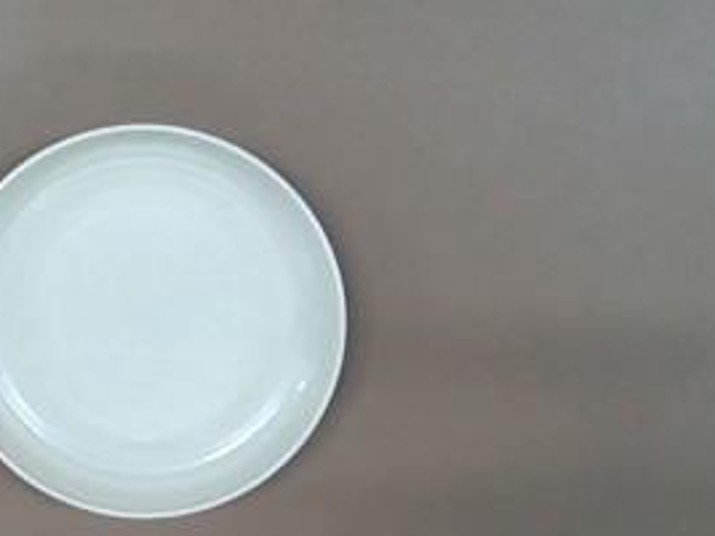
What depth does the camera see pixel 12,526 at (centimetres)? Answer: 52.9 cm.
Which one is more in the foreground, pixel 177,1 or pixel 665,492? Answer: Pixel 177,1.
Estimate depth: pixel 222,140. Answer in centimetres. Answer: 51.8 cm.
